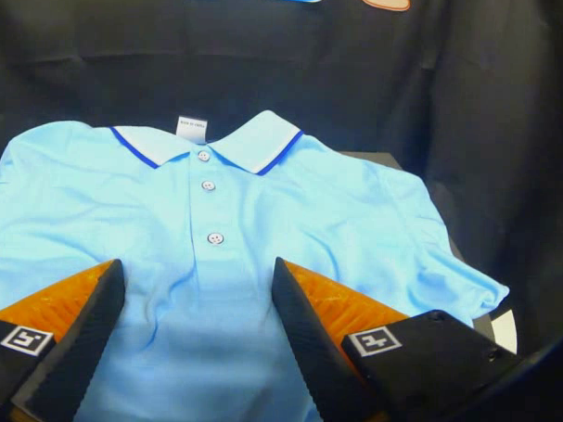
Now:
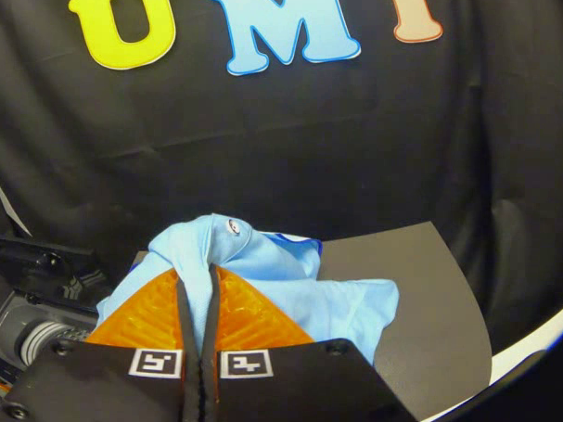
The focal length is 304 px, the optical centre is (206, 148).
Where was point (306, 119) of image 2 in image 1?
[248, 53]
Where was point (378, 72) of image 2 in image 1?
[336, 23]
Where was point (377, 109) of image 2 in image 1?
[325, 59]
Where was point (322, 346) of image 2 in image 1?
on the gripper
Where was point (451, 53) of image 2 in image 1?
[412, 28]
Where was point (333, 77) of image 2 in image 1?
[288, 16]
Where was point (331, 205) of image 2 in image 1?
hidden
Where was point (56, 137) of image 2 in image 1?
out of view
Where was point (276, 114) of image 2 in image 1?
[218, 42]
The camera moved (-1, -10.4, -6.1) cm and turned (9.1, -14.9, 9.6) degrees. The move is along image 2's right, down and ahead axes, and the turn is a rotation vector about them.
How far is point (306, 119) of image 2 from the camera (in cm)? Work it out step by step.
Match in image 1: (248, 53)
Lens distortion: too large to triangulate
Estimated depth ≈ 79.5 cm
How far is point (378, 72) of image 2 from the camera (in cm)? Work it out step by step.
Match in image 1: (336, 23)
Lens distortion: too large to triangulate
Estimated depth ≈ 70.6 cm
